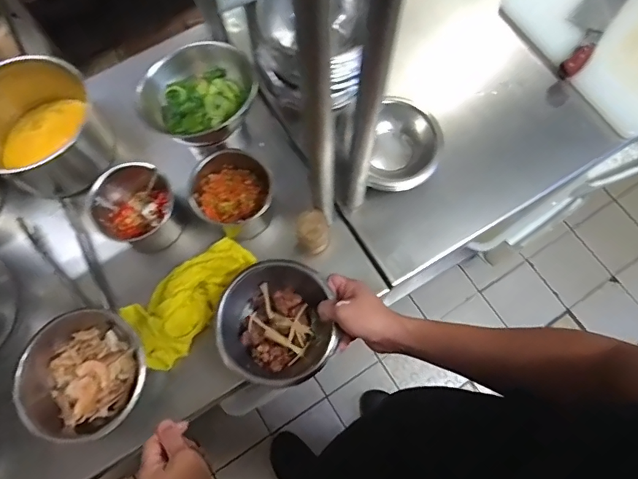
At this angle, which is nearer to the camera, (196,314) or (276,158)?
(196,314)

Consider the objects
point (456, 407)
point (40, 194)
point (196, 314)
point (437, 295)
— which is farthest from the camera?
point (437, 295)

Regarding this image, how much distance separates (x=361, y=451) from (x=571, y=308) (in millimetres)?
1209

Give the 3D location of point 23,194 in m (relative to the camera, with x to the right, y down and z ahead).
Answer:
(-0.488, -0.073, 0.761)

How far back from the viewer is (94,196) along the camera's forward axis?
2.175ft

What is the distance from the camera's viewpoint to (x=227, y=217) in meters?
0.685

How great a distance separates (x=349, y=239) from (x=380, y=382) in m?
0.832

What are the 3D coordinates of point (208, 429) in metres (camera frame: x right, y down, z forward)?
(-0.338, 0.583, 1.417)

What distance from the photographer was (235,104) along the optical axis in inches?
27.18

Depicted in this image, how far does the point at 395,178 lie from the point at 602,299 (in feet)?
3.738

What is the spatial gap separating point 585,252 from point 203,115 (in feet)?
4.493

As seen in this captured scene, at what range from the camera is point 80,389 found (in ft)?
2.005

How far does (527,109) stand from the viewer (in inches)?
31.36

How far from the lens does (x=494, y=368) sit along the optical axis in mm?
513

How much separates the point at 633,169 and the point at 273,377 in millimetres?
915

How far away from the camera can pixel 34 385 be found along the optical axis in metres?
0.659

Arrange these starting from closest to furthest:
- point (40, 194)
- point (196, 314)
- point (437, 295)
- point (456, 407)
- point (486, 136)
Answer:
point (456, 407) < point (196, 314) < point (40, 194) < point (486, 136) < point (437, 295)

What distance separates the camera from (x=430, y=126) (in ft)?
2.392

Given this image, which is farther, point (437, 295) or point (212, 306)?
point (437, 295)

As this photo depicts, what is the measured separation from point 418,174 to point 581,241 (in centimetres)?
110.9

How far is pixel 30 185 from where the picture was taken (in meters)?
0.724

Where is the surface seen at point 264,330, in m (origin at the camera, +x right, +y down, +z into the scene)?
(-0.075, 0.125, 0.637)

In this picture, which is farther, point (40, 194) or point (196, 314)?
point (40, 194)
